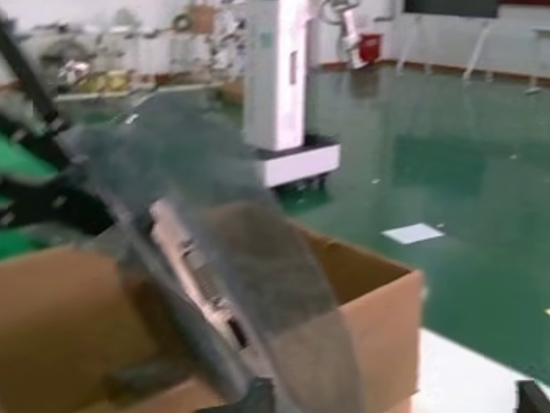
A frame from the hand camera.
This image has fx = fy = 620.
Operator: Quick one: how much further out is the spot at (434, 169) than the spot at (312, 10)? Tell me briefly.
Robot: Roughly 0.76 meters farther from the camera.
Operator: Range to the spot at (505, 27)? Answer in a sentence.
Robot: The depth is 7.04 meters.
Operator: The spot at (531, 335) and the spot at (97, 32): which one is nearer to the camera? Answer in a sentence.
Robot: It looks like the spot at (531, 335) is nearer.
Operator: Work out how far the spot at (75, 46) is from the camera's viewpoint. Tell me briefly.
Robot: 5.53 meters from the camera.
Operator: Say whether the spot at (437, 315) is located less than 2.8 meters from the camera that shot this. Write 1 for yes and 0 for no.
Robot: 1
